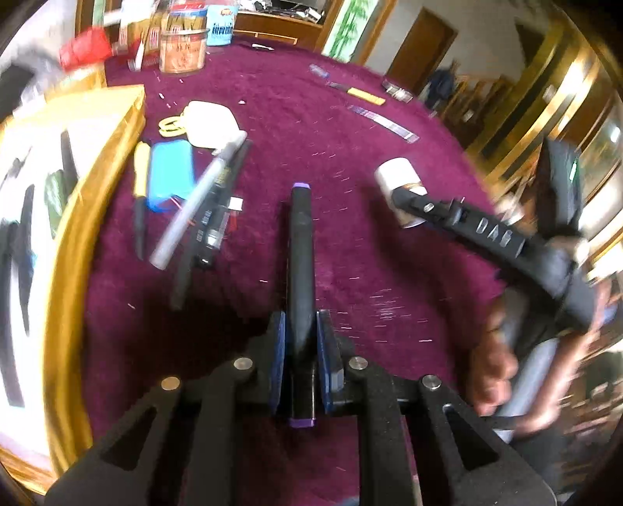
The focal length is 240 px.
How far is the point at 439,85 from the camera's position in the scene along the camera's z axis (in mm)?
2016

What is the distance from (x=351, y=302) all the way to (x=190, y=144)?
17.7 cm

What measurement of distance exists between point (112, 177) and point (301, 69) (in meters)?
0.463

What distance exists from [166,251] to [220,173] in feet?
0.221

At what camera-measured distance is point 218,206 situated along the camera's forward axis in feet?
0.489

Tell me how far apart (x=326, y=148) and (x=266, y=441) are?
267mm

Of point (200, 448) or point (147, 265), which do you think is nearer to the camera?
point (200, 448)

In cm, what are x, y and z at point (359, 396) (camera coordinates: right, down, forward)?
(1.9, 4.4, 6.5)

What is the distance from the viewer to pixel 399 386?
2.58 inches

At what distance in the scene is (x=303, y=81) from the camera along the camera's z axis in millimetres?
356

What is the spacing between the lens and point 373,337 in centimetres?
14.9

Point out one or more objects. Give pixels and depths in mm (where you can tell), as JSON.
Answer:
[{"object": "cream-white oval case", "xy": [208, 122], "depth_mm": 176}, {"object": "translucent grey pen", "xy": [198, 202], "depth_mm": 145}, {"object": "yellow-and-black pen", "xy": [139, 195], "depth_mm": 140}, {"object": "dark magenta velvet tablecloth", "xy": [351, 129], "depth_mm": 297}, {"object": "flat blue battery pack", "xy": [171, 175], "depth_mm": 146}, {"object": "gold-rimmed box", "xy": [66, 248]}]

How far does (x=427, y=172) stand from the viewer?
30.9cm

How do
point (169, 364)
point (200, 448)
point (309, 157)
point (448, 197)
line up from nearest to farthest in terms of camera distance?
point (200, 448) → point (169, 364) → point (309, 157) → point (448, 197)

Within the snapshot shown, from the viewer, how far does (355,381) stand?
0.230ft

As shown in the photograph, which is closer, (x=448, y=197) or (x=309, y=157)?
(x=309, y=157)

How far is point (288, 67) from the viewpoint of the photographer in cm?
38.8

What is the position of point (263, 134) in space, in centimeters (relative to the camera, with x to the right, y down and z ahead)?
(-3.8, -12.6, 22.6)
